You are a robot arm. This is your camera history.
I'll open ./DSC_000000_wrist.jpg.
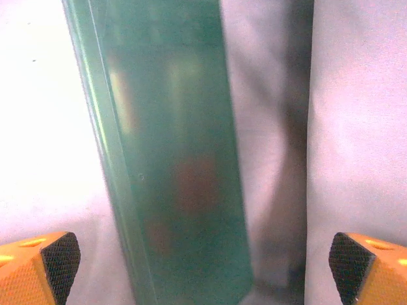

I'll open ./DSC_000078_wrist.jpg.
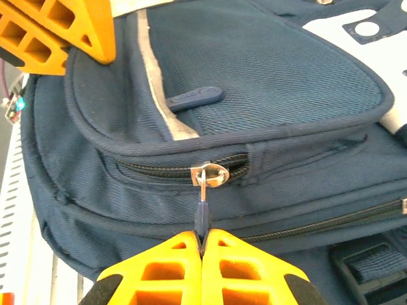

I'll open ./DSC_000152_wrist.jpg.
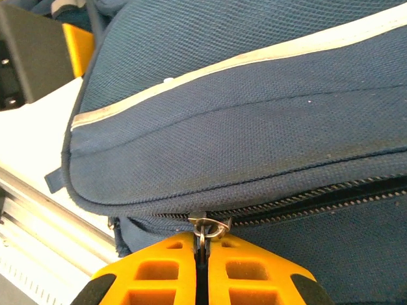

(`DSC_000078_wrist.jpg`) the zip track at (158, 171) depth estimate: 11 cm
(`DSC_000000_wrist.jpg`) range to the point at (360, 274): 8 cm
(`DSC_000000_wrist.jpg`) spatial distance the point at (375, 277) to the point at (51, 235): 10 cm
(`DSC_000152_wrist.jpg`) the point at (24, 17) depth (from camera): 15 cm
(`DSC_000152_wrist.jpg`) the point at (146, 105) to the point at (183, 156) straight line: 3 cm
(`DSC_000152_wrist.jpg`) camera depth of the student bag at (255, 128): 8 cm
